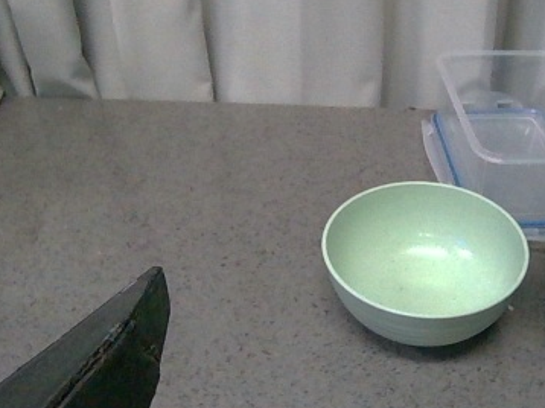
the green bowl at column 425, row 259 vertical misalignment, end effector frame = Down: 22.9 centimeters
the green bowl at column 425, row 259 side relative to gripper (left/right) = Right
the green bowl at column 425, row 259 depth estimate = 45.1 centimeters
